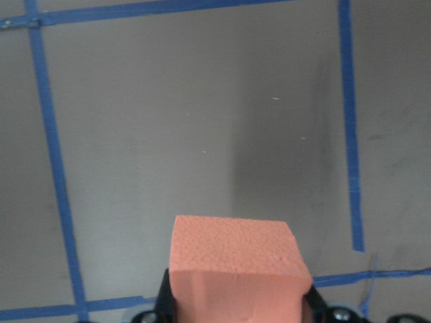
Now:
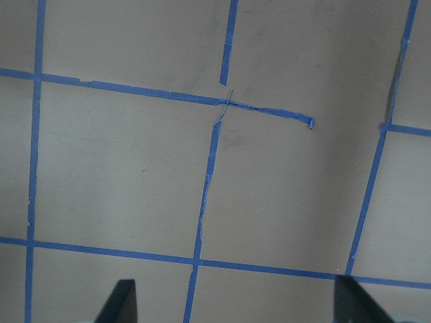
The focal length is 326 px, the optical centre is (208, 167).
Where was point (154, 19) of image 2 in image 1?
[235, 187]
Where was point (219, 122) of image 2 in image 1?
[366, 308]
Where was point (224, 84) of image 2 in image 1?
[361, 250]
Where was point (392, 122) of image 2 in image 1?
out of view
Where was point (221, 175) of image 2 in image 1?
out of view
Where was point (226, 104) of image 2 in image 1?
[371, 277]
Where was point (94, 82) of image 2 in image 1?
hidden
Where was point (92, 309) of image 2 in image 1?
out of view
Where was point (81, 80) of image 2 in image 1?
[147, 300]
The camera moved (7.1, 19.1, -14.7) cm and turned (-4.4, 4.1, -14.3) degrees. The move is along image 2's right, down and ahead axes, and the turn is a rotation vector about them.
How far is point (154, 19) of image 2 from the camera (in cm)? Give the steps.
Same point in image 1: (235, 187)
Lens distortion: small
With the camera's turn undone = (235, 187) rotated by (4.4, -4.1, 14.3) degrees = (209, 165)
Shift in y = 165 - 19 = 146 px
Pixels from centre = 165 - 167 = -2 px
Depth = (focal length * move down - pixels from centre * move ahead) / shift = (326 * 19.1 - (-2) * (-14.7)) / 146 = (6226.6 - 29.4) / 146 = 6197.2 / 146 = 42.4 cm
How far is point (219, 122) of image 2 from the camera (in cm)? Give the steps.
Same point in image 1: (366, 308)
Lens distortion: small
With the camera's turn undone = (366, 308) rotated by (4.4, -4.1, 14.3) degrees = (300, 305)
Shift in y = 305 - 122 = 183 px
Pixels from centre = 305 - 167 = 138 px
Depth = (focal length * move down - pixels from centre * move ahead) / shift = (326 * 19.1 - 138 * (-14.7)) / 183 = (6226.6 - (-2028.6)) / 183 = 8255.2 / 183 = 45.1 cm
